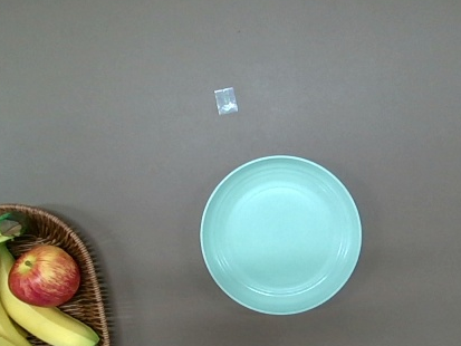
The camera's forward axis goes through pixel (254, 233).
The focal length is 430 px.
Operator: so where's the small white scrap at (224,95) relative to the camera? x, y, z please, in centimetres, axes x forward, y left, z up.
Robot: (53.3, 3.7, 17.0)
